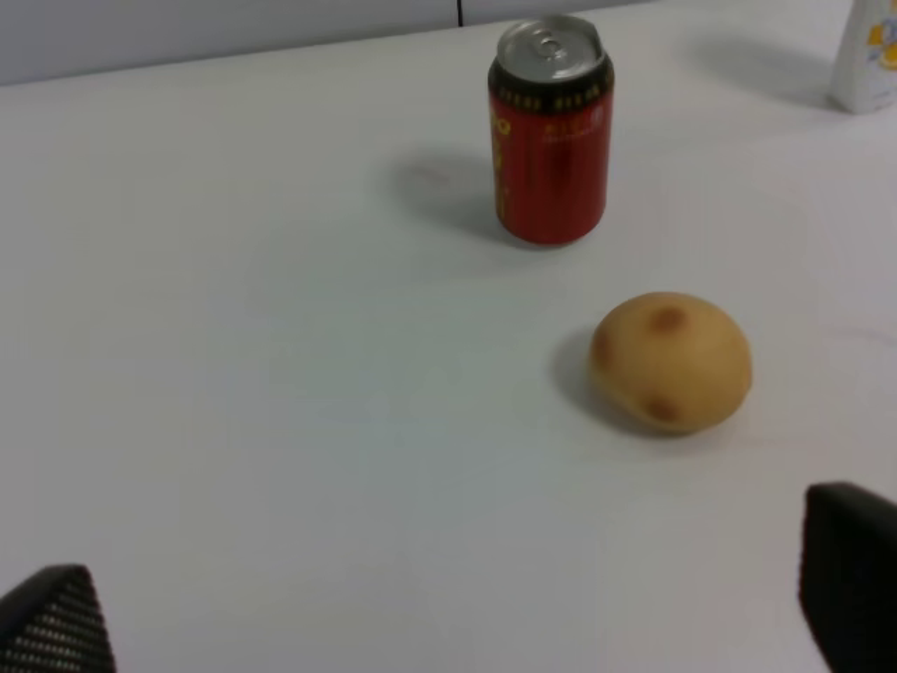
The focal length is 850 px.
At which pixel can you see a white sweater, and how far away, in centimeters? I can't answer that: there isn't a white sweater in the photo.
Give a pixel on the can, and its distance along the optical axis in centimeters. column 551, row 133, 43 centimeters
